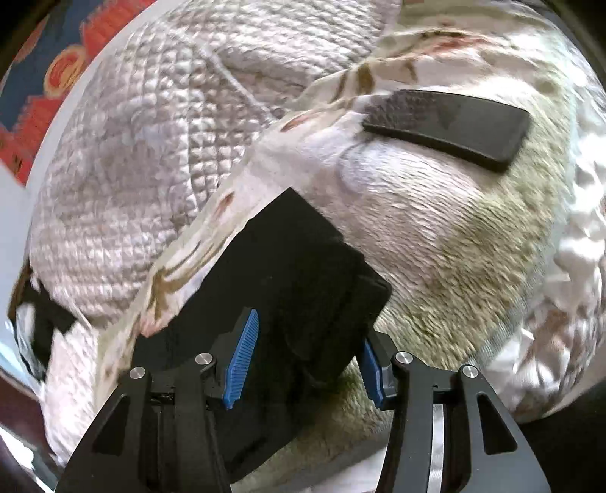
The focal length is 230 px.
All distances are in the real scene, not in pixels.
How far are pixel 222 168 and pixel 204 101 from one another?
15.9 centimetres

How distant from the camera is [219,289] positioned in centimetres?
20.1

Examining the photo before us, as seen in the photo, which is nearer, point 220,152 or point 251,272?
point 251,272

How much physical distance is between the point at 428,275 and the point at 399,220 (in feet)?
0.128

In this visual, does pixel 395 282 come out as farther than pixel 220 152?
No

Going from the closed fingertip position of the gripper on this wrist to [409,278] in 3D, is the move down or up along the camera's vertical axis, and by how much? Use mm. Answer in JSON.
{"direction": "up", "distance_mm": 23}

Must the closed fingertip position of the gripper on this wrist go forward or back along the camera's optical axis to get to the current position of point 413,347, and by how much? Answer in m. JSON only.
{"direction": "back", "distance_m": 0.029}

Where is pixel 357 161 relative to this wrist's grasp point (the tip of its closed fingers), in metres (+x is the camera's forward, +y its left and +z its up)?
(0.053, -0.046, 0.115)

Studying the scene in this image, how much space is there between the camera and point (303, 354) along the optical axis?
0.118 meters

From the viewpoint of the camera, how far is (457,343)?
8.6cm

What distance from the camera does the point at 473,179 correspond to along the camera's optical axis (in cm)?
10.7

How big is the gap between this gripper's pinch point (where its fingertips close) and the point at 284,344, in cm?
2.1

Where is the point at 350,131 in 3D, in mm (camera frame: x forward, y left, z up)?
(224, -53, 132)

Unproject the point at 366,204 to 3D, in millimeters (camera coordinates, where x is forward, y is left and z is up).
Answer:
(160, -47, 35)

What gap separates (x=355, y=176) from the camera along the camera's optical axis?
0.178 metres

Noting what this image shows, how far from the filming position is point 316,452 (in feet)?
0.302

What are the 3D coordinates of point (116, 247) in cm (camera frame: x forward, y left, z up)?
(45.2, 46.8, 1.7)

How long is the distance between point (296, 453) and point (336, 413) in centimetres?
3.7

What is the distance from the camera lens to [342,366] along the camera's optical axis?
0.350 feet

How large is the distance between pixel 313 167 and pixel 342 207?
0.078 m

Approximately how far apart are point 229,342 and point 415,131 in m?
0.190

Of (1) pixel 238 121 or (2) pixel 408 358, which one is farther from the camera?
(1) pixel 238 121

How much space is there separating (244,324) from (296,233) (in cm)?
8.7

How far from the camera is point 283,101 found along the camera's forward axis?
44.4 centimetres

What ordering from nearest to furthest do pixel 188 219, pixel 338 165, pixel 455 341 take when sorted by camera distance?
pixel 455 341, pixel 338 165, pixel 188 219

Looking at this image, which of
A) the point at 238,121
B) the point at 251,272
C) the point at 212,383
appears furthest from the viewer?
the point at 238,121

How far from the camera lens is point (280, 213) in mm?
194
